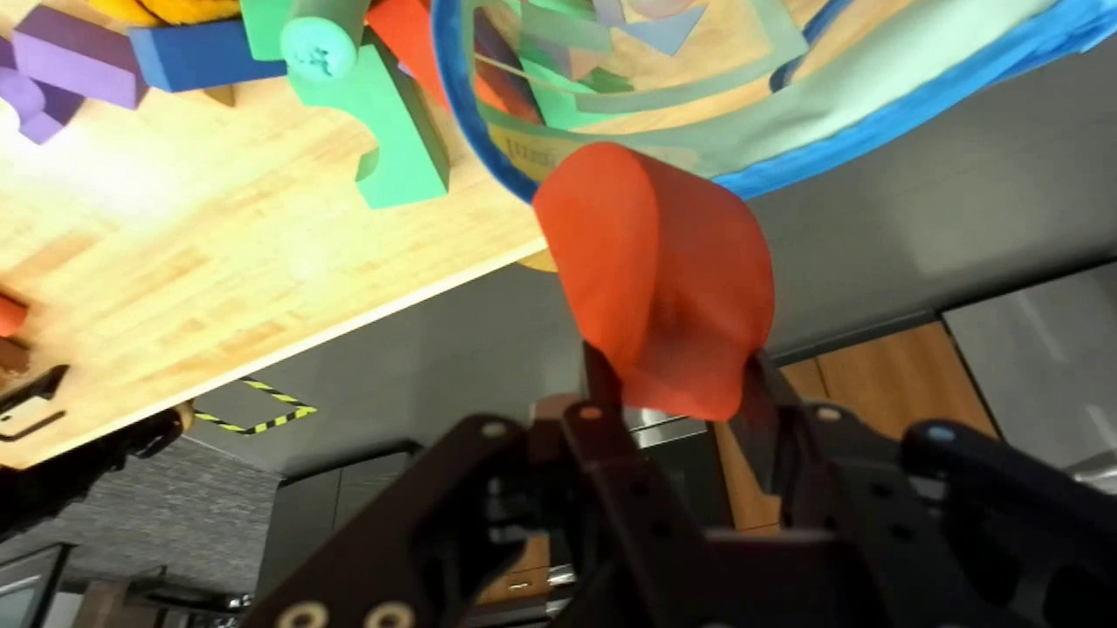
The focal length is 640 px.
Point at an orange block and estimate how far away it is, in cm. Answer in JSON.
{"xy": [653, 234], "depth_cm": 15.7}
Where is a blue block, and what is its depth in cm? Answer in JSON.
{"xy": [195, 58], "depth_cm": 38.7}
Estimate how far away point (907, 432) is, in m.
0.126
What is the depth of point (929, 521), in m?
0.090
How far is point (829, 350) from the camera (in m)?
2.372
